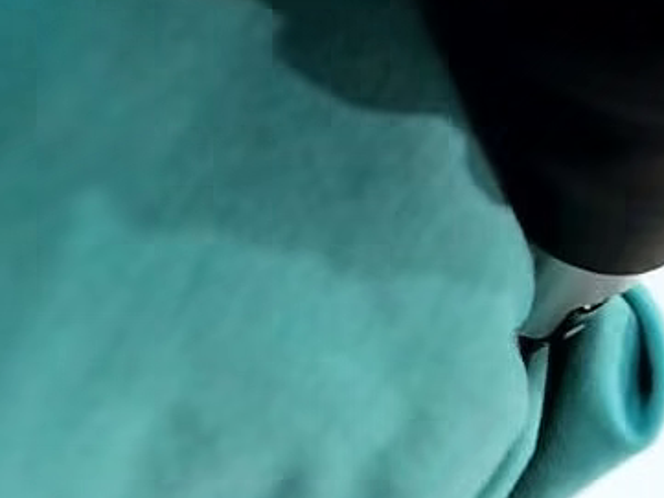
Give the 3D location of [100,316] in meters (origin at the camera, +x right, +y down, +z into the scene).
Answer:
(-0.026, 0.008, 0.070)

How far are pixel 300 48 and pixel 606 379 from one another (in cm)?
7.2

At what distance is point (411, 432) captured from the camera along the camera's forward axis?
80 millimetres

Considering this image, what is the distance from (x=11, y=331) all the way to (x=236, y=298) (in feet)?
0.077

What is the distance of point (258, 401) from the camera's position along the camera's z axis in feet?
0.241

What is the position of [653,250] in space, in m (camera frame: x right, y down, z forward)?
(0.049, 0.000, 0.083)

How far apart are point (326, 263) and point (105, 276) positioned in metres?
0.026

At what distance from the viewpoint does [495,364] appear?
3.14 inches

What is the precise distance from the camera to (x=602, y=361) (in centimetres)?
9.3

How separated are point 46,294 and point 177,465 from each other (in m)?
0.026

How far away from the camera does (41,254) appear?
0.225 feet

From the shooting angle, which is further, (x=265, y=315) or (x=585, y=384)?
(x=585, y=384)

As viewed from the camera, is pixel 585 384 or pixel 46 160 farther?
pixel 585 384

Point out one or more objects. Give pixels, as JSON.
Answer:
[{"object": "teal cloth", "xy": [170, 326]}]

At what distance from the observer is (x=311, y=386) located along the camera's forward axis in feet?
0.244

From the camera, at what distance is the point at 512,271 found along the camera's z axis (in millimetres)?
79

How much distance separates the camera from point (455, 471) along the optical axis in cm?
8.2

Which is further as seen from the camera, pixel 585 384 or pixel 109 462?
pixel 585 384
